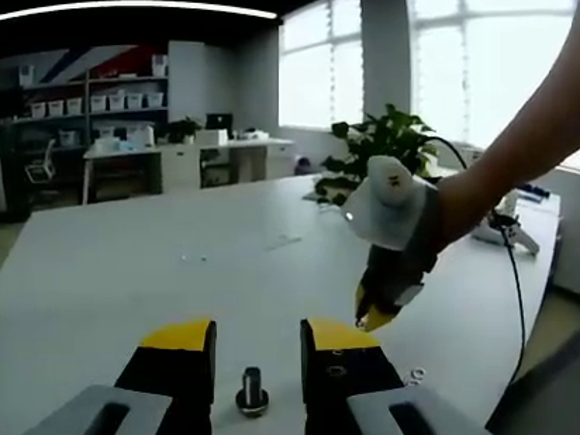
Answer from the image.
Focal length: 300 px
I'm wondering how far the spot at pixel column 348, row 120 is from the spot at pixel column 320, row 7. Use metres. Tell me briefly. About 1.87 m apart.
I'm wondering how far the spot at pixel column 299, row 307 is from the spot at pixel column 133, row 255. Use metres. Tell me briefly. About 0.40 m apart.
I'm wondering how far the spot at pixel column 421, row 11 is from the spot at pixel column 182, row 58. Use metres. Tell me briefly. About 5.04 m apart.
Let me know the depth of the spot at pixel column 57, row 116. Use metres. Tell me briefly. Its depth is about 4.30 m.
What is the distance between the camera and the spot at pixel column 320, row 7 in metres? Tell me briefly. 3.66 m from the camera.
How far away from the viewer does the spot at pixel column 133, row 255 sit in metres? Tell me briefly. 0.62 m.
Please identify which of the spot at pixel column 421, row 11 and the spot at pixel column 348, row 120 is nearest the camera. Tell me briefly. The spot at pixel column 421, row 11.
